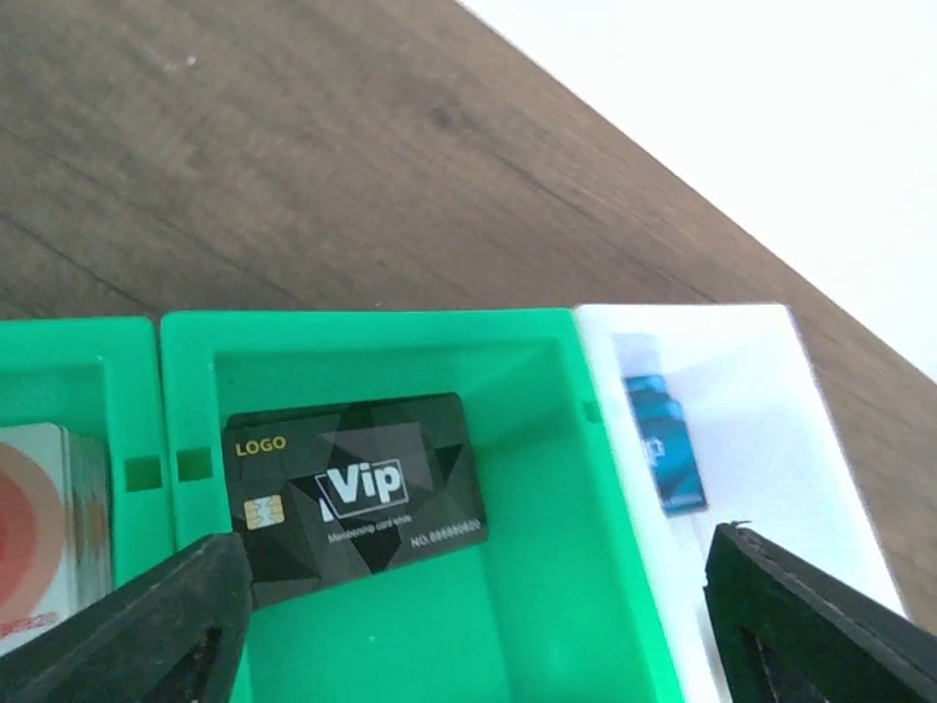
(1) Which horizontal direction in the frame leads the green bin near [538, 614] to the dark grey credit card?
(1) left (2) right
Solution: 1
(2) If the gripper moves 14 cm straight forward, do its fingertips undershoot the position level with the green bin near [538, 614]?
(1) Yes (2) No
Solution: 2
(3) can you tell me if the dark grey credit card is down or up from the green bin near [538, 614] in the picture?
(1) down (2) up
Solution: 2
